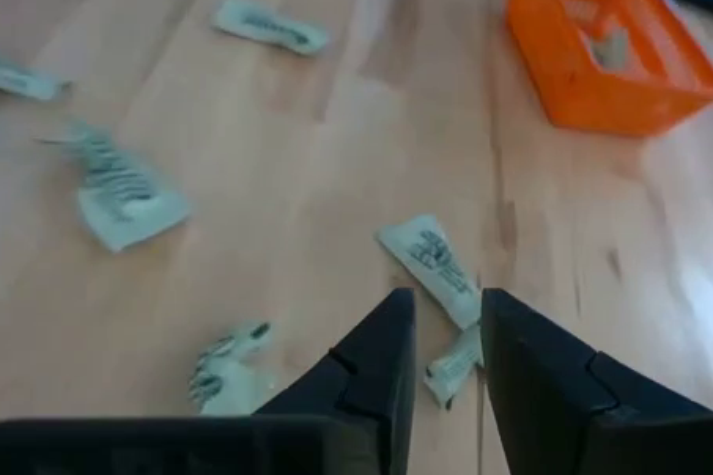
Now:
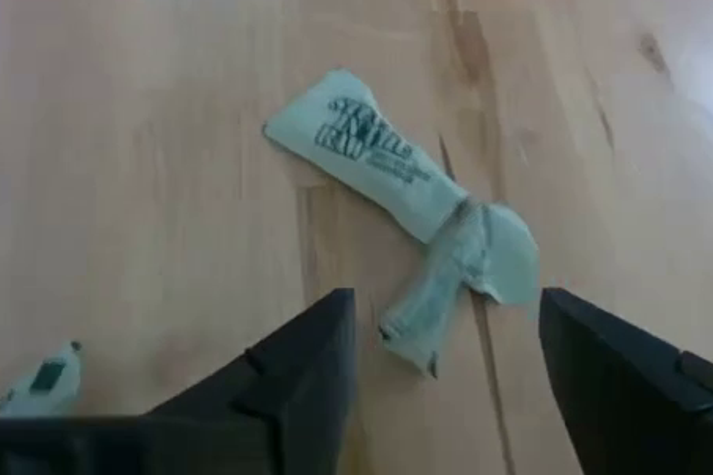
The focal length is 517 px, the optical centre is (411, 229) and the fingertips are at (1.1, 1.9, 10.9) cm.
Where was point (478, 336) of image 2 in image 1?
[476, 397]
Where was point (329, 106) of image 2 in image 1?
[420, 234]
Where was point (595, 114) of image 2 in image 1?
[573, 288]
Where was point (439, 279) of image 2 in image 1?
[468, 351]
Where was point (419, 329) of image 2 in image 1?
[450, 375]
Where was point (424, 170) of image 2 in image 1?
[470, 288]
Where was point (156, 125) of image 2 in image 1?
[314, 213]
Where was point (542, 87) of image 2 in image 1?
[544, 261]
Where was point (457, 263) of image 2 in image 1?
[479, 346]
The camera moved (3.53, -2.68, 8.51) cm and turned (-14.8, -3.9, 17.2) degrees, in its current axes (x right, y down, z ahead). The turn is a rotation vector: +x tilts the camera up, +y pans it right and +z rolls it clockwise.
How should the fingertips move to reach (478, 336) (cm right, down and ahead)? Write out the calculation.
Same point in image 1: (476, 397)
Lens distortion: small
With the camera's turn undone = (476, 397) rotated by (14.8, 3.9, -17.2) degrees = (534, 230)
Parallax in y = 230 − 336 = -106 px
Pixels from centre = 230 − 229 = 1 px
Depth = (focal length × move down − pixels from centre × move ahead) / parallax = (517 × (-2.68) − 1 × 8.51) / (-106) = (-1385.56 − 8.51) / (-106) = -1394.07 / (-106) = 13.2 cm
Right of the camera = (x − centre x) × depth / focal length = (478 − 411) × 13.2 / 517 = 1.7 cm
Down from the camera = (y − centre y) × depth / focal length = (336 − 229) × 13.2 / 517 = 2.7 cm
From the fingertips = (right, down, depth) − fingertips = (1.7, 2.7, 13.2) − (1.1, 1.9, 10.9) = (0.6, 0.8, 2.3) cm
Between the fingers? no
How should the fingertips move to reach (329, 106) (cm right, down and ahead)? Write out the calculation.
Same point in image 1: (420, 234)
Lens distortion: small
With the camera's turn undone = (420, 234) rotated by (14.8, 3.9, -17.2) degrees = (436, 91)
Parallax in x = 436 − 329 = 107 px
Pixels from centre = 436 − 411 = 25 px
Depth = (focal length × move right − pixels from centre × move ahead) / parallax = (517 × 3.53 − 25 × 8.51) / 107 = (1825.01 − 212.75) / 107 = 1612.26 / 107 = 15.1 cm
Right of the camera = (x − centre x) × depth / focal length = (329 − 411) × 15.1 / 517 = -2.4 cm
Down from the camera = (y − centre y) × depth / focal length = (106 − 229) × 15.1 / 517 = -3.6 cm
From the fingertips = (right, down, depth) − fingertips = (-2.4, -3.6, 15.1) − (1.1, 1.9, 10.9) = (-3.5, -5.5, 4.2) cm
Between the fingers? no
